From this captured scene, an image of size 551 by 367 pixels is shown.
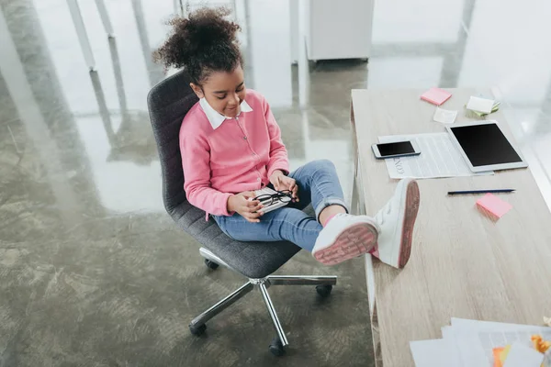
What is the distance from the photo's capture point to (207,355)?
70.2 inches

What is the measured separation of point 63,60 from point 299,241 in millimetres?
2964

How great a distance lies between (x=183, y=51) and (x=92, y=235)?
119cm

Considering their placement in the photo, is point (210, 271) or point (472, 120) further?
point (210, 271)

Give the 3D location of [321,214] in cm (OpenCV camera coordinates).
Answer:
(14, 9, 148)

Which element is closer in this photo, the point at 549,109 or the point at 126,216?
the point at 126,216

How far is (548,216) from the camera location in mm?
1285

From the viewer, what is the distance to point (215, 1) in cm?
398

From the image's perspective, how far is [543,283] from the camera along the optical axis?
1.13m

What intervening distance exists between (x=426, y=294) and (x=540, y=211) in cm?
44

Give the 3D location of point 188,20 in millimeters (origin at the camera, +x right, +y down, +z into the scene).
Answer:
(-255, -479, 1438)

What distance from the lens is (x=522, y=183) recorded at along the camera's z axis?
1394 mm

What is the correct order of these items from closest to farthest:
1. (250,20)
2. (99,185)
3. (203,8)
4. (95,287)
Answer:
(203,8), (95,287), (99,185), (250,20)

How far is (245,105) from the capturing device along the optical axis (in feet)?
5.32

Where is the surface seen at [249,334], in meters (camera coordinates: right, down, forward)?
(-0.10, 0.57, 1.84)

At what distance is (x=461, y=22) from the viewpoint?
148 inches

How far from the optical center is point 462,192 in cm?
138

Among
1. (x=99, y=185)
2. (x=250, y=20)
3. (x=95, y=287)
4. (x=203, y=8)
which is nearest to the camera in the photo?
(x=203, y=8)

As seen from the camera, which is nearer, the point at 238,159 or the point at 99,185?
the point at 238,159

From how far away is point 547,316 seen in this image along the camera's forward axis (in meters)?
1.07

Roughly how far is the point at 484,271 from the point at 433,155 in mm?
453

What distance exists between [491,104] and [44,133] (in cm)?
247

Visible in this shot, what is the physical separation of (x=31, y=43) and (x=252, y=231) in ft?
10.6
